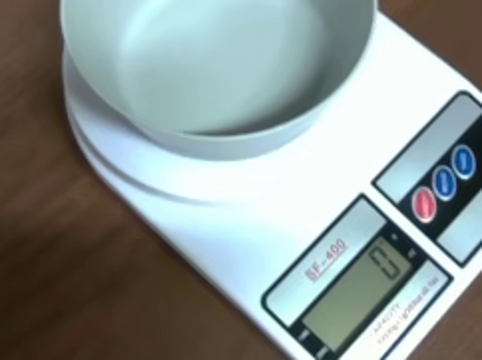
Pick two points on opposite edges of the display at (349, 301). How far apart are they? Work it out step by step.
Real size ≈ 5.1 cm
Endpoints: (318, 335), (396, 251)
Size in the image = √((396 − 318)² + (335 − 251)²) = 115 px
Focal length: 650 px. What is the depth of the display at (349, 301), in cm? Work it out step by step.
Depth = focal length × real size / size in the image = 650 × 5.1 / 115 = 28.8 cm
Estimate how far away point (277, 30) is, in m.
0.290
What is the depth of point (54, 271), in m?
0.294
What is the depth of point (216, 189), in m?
0.269
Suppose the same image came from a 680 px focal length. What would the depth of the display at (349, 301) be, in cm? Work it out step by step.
Depth = focal length × real size / size in the image = 680 × 5.1 / 115 = 30.2 cm
